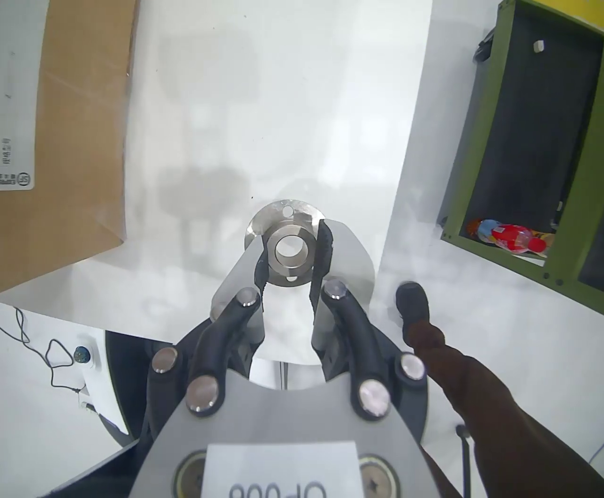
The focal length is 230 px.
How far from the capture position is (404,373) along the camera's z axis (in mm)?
65

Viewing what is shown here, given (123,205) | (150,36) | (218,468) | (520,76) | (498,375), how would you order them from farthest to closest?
(498,375)
(520,76)
(123,205)
(150,36)
(218,468)

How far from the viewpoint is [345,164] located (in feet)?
0.535

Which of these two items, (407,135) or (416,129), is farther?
(416,129)

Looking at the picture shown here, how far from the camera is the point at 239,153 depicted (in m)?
0.168

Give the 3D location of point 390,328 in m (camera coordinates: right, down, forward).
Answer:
(0.377, 0.353, 0.877)

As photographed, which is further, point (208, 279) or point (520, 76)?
point (520, 76)

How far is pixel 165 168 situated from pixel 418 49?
0.200 metres

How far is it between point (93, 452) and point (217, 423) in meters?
2.056

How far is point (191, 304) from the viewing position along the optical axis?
20.5 cm

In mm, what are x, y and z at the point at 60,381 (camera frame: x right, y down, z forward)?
(-1223, 746, 1070)

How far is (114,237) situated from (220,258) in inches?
3.50

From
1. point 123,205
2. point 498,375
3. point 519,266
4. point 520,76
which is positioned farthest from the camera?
point 498,375

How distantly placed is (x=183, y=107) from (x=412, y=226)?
2.602 feet

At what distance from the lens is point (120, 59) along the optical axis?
149 millimetres

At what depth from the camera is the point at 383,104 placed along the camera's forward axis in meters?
0.151

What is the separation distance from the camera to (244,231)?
182mm

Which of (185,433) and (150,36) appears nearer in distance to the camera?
(185,433)

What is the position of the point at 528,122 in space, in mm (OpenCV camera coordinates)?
(651, -325, 567)

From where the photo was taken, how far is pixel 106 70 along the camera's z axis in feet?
0.463

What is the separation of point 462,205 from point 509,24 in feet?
1.603

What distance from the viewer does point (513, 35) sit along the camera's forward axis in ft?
1.684

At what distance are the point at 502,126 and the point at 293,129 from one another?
28.94 inches
